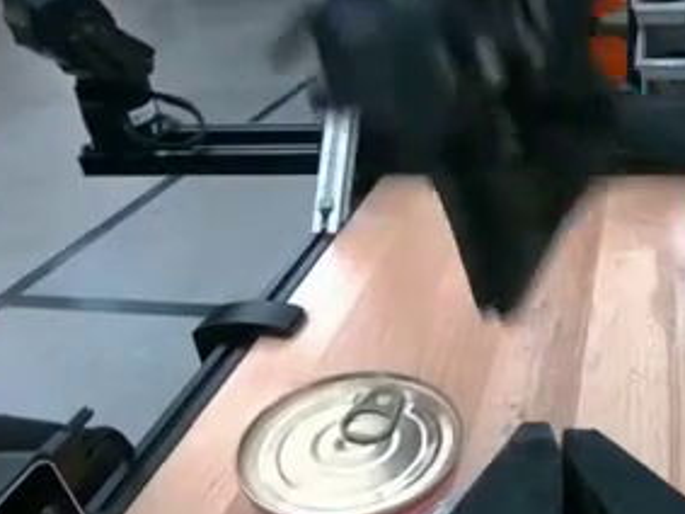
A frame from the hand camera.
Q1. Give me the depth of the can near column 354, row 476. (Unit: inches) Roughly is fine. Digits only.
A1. 11

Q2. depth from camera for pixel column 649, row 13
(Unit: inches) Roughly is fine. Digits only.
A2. 77

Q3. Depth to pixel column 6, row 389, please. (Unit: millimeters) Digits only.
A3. 2007

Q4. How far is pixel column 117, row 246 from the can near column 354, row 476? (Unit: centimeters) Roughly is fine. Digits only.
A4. 248

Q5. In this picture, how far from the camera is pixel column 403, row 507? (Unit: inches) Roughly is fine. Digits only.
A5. 11

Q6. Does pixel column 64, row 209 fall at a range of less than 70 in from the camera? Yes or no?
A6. no

